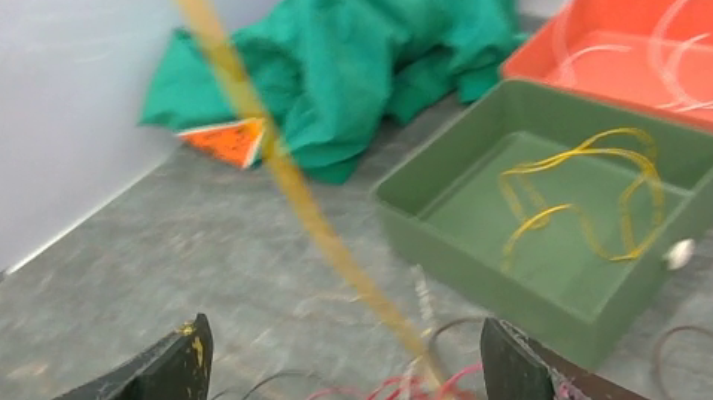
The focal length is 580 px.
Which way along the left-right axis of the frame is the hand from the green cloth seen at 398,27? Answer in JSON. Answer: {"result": "left"}
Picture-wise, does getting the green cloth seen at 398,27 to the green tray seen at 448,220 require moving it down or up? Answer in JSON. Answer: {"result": "down"}
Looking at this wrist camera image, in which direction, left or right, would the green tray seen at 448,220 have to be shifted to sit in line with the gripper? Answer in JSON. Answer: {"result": "left"}
